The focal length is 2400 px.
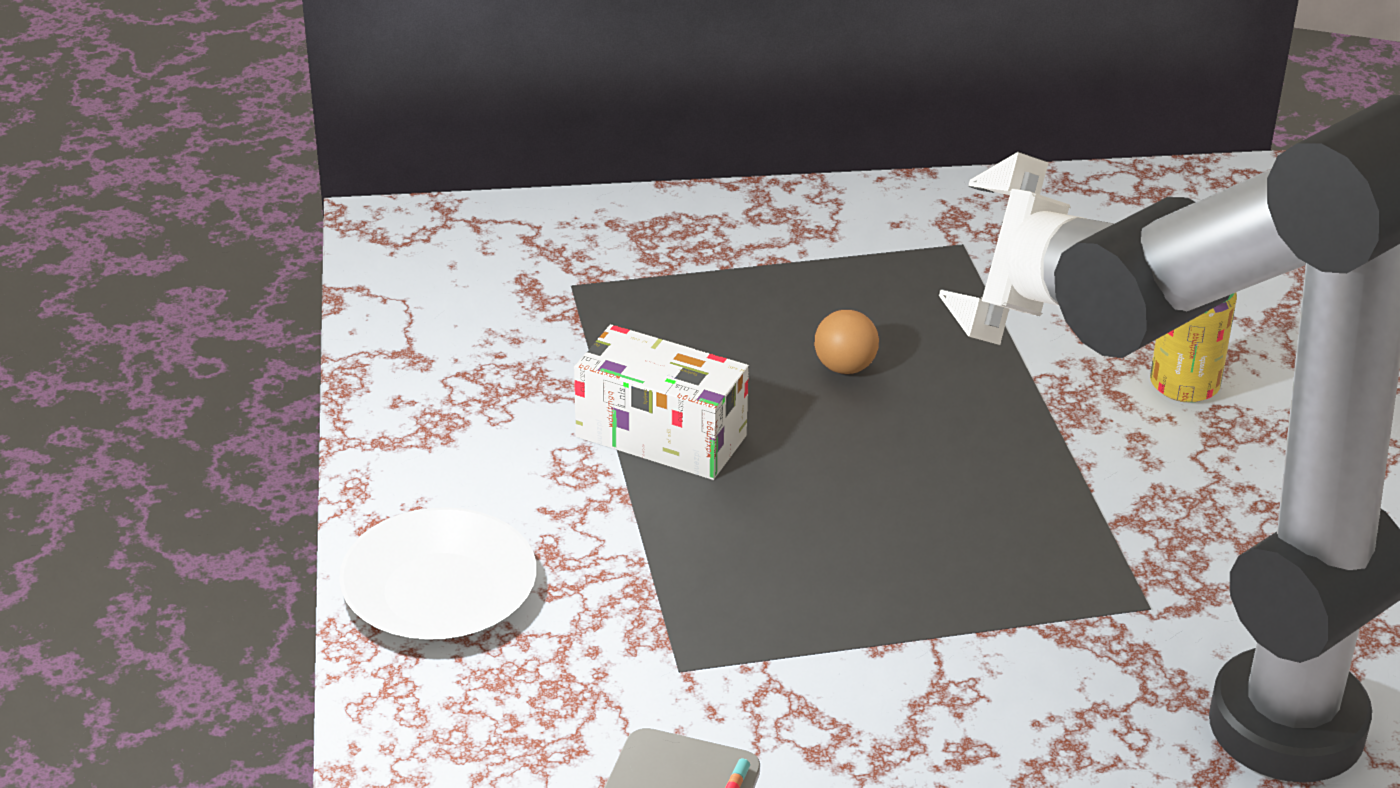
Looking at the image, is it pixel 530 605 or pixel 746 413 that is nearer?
pixel 530 605

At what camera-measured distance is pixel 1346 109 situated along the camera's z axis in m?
4.017

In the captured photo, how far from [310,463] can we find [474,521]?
1350 millimetres

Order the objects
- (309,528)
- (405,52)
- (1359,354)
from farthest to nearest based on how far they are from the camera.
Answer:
1. (309,528)
2. (405,52)
3. (1359,354)

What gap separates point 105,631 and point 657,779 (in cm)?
163.0

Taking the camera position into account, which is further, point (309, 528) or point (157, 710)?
point (309, 528)

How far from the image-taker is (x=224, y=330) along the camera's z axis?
136.99 inches

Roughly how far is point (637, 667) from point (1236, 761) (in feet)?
1.484

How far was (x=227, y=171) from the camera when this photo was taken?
12.523 feet

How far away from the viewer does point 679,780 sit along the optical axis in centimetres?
151.1

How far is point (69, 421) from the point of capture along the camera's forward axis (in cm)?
330.7

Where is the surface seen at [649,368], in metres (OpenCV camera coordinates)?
(-0.042, -0.021, 2.005)

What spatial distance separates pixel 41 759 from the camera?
280.6 centimetres

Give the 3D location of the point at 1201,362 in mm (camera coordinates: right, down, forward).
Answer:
(433, -27, 2072)

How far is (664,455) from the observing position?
2.019 m

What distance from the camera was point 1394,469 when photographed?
203.7 cm

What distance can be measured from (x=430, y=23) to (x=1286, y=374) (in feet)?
2.942
